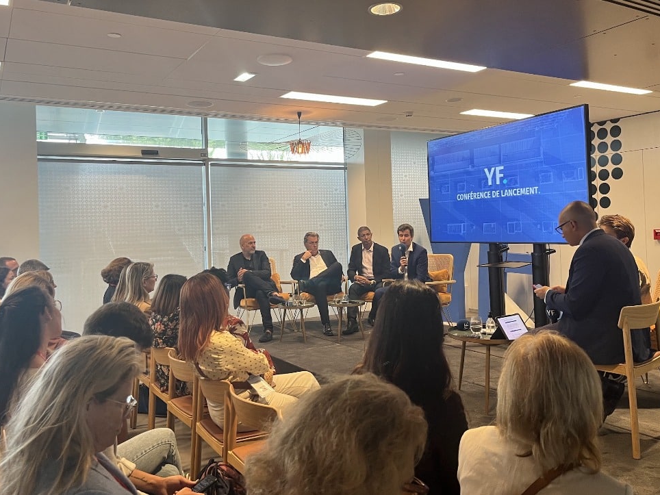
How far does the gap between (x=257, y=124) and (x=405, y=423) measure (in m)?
7.86

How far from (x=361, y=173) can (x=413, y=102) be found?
2.51 m

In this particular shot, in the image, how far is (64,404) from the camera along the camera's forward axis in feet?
4.28

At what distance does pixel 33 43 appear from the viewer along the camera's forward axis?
13.8 feet

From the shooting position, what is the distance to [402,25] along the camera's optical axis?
3.58 metres

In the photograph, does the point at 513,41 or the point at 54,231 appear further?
the point at 54,231

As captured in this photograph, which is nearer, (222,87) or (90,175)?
(222,87)

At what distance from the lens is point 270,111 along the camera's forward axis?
7.15 meters

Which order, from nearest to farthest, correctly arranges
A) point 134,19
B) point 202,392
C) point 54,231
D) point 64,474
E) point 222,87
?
point 64,474 < point 202,392 < point 134,19 < point 222,87 < point 54,231

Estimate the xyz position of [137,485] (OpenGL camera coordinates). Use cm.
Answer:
(-71, -88, -212)

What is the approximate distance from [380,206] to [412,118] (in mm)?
1838

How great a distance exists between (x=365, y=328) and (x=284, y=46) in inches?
179

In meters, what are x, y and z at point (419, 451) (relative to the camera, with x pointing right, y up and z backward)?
(0.17, -0.38, -1.08)

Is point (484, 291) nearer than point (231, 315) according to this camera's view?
No

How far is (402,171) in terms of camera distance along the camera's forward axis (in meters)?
9.79

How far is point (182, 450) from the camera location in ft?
12.4

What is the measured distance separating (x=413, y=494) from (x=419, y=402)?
461 mm

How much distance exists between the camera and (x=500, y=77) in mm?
5757

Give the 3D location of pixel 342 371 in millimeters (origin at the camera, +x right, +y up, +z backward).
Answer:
(122, -1203, -5633)

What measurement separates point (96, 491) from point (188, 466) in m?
2.36

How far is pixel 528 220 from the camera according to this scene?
4881 millimetres

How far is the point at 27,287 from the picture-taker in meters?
2.67

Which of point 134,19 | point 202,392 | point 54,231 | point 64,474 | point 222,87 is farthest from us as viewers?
point 54,231
